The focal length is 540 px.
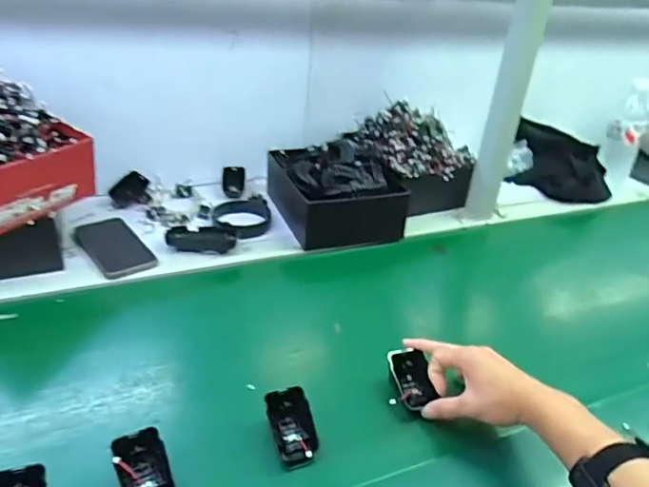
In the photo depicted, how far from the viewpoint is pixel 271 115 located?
1048 mm

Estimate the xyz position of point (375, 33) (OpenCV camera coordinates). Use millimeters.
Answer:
(97, -401, 1033)

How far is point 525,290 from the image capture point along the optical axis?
1.347 meters

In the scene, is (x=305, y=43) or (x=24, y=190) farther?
(x=305, y=43)

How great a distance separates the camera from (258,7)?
970 mm

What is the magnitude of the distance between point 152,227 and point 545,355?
3.256 ft

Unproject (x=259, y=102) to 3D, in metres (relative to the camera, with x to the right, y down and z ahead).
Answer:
(-0.125, -0.270, 1.033)

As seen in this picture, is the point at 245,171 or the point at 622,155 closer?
the point at 245,171

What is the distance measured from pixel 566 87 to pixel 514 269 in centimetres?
97.2

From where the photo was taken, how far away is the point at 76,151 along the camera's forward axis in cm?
72.3

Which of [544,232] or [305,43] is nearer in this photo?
[305,43]

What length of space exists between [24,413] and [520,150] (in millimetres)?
1048

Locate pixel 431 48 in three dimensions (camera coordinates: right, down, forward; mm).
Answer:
(208, -379, 1048)

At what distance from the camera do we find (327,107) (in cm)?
107.3

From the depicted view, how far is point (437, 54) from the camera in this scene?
1.055 meters

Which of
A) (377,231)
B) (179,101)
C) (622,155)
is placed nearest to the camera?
(377,231)

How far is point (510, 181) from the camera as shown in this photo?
115.4 cm

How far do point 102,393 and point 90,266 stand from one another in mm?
249

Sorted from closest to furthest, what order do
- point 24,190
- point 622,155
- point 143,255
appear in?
point 24,190, point 143,255, point 622,155

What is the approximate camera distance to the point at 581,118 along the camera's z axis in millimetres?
1913

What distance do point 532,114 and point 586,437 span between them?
6.017 feet

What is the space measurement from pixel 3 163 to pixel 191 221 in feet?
1.015

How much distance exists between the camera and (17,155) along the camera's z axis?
664 mm
